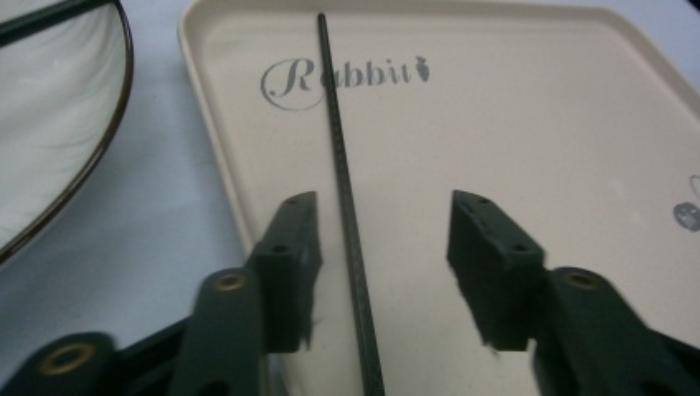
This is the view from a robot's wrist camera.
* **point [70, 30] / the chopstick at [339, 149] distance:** 10.7 centimeters
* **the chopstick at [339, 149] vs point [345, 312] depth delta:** 3.2 centimeters
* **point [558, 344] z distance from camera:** 6.2 centimeters
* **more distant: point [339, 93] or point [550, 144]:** point [550, 144]
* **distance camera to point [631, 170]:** 22.6 centimeters
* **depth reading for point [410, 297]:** 13.7 centimeters
